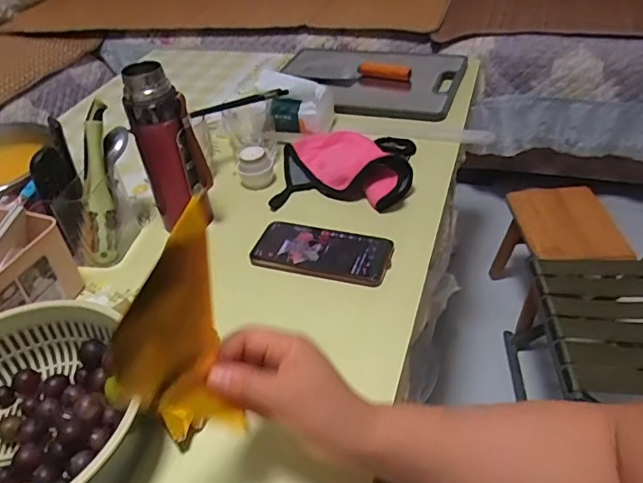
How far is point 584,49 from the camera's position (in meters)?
1.28

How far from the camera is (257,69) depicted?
1.12m

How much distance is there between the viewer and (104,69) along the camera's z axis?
1.68m

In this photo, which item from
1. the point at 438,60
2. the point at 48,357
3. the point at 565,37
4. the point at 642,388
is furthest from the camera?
the point at 565,37

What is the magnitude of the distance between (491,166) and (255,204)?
3.158 ft

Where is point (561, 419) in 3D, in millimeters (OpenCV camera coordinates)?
(176, 130, 385)

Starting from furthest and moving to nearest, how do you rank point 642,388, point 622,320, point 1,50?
point 1,50 > point 622,320 > point 642,388

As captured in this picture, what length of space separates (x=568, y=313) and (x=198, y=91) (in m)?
0.83

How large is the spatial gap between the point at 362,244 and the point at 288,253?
0.09 metres

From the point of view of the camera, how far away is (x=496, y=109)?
4.380ft

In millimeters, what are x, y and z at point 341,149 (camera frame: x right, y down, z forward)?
(30, -139, 788)

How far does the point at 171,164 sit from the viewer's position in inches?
25.19

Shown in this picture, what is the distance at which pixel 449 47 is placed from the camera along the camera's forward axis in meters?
1.38

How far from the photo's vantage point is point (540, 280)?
0.88 meters

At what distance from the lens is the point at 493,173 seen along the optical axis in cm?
150.4

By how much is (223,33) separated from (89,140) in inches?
40.88

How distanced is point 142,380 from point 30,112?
4.467ft

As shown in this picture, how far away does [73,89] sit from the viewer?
1.58m

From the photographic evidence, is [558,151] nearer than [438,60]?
No

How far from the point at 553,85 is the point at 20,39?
1.73 metres

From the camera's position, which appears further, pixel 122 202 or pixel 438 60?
pixel 438 60

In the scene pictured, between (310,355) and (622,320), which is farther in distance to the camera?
(622,320)

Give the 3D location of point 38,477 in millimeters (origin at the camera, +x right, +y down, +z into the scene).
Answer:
(-236, 196, 433)
